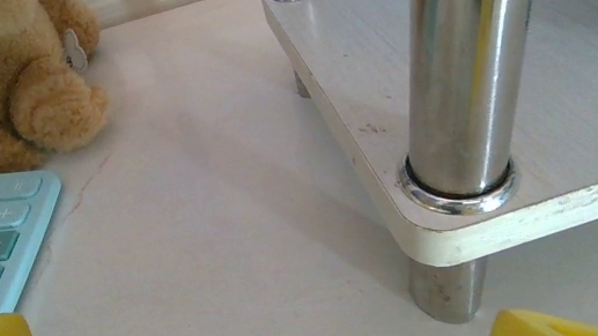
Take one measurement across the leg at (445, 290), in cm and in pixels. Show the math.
True size ≈ 2.4 cm
Opposite edges: (410, 290), (481, 290)
Apparent size = 481 − 410 = 71 px
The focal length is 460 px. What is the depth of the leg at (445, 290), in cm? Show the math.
Distance = focal length × true size / apparent size = 460 × 2.4 / 71 = 15.5 cm
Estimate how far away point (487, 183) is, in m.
0.115
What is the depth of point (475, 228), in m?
0.115
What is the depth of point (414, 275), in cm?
16.1
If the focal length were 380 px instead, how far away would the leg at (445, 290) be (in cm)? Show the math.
Distance = focal length × true size / apparent size = 380 × 2.4 / 71 = 12.8 cm
